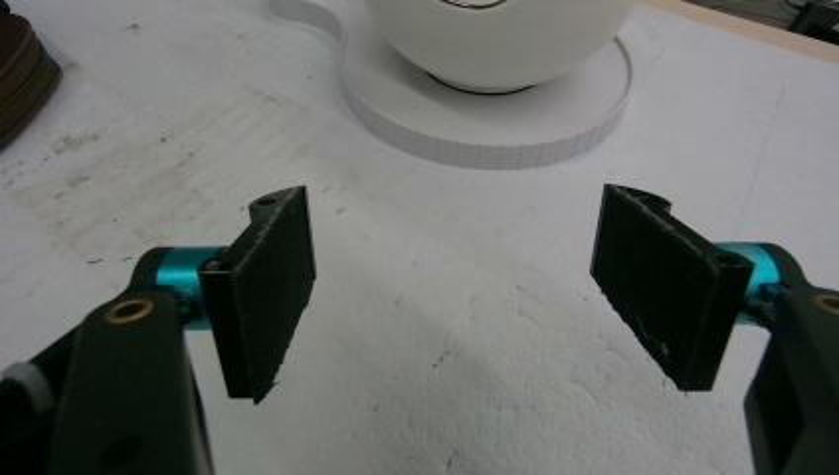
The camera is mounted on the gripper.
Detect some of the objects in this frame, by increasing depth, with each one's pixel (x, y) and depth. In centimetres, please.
- white rounded kettle: [479, 46]; 18.0 cm
- white round base: [564, 117]; 21.2 cm

